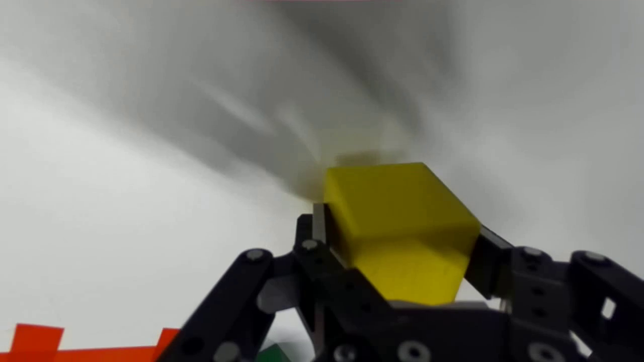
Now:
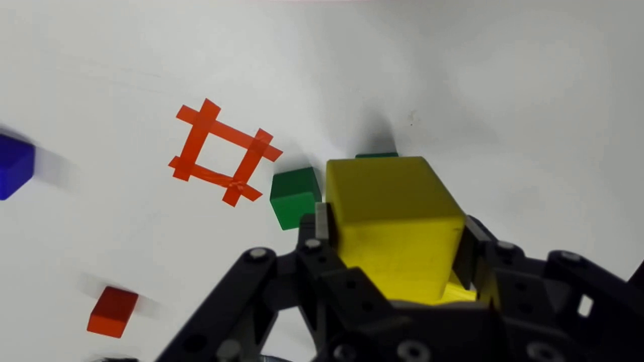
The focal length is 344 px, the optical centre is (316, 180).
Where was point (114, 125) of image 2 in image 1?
out of view
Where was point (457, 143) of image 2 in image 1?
hidden
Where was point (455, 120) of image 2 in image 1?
[479, 215]
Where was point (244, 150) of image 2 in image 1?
out of view
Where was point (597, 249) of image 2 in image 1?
hidden
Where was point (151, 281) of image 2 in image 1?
out of view
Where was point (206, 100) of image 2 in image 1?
[13, 334]
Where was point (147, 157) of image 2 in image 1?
out of view
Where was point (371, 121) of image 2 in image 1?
hidden
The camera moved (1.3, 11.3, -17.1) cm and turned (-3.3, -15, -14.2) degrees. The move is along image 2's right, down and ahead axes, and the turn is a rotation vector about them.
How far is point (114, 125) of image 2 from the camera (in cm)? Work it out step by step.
Match in image 1: out of view, so can't triangulate
Depth ≈ 37.6 cm
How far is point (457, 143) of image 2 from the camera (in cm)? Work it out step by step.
Match in image 1: hidden, so can't triangulate
Depth ≈ 39.6 cm
